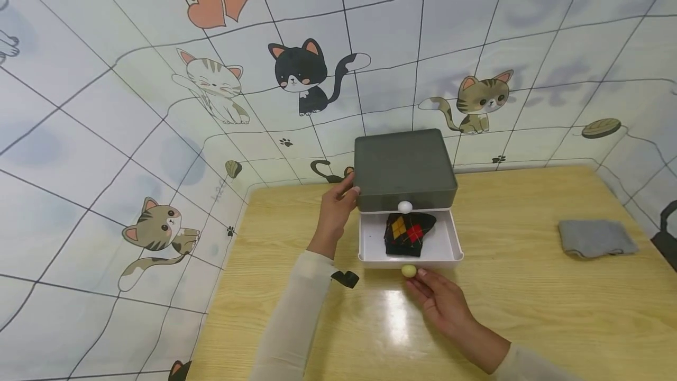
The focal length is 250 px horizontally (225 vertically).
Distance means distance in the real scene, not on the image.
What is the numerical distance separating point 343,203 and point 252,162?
38.8 centimetres

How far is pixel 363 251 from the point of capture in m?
0.570

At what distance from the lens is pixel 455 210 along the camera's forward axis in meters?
0.653

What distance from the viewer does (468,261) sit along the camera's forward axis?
0.581 meters

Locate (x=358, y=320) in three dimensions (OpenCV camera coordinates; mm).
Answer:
(52, 311, 544)

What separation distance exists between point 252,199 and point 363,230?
0.417 metres

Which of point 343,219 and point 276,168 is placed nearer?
point 343,219

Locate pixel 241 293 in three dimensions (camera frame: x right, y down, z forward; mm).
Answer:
(-236, 288, 635)

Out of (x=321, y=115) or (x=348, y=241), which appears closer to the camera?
(x=321, y=115)

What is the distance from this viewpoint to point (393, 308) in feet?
1.799

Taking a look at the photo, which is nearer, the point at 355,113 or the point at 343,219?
the point at 343,219

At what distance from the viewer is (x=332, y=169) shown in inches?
29.46

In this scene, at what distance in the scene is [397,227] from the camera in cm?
54.8

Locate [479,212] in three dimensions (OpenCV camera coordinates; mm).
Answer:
(366, 58, 636)

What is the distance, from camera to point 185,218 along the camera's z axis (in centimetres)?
56.5

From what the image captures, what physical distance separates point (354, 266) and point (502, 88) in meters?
0.552

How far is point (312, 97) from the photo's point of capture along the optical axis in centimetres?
54.6

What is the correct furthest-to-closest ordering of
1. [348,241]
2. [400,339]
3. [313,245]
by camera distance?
1. [348,241]
2. [400,339]
3. [313,245]

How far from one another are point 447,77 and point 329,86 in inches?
9.58

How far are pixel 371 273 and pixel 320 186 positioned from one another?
14.47 inches

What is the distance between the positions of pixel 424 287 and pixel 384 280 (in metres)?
0.109

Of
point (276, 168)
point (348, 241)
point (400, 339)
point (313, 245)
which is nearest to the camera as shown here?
point (313, 245)

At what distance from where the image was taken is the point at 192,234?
0.581 meters
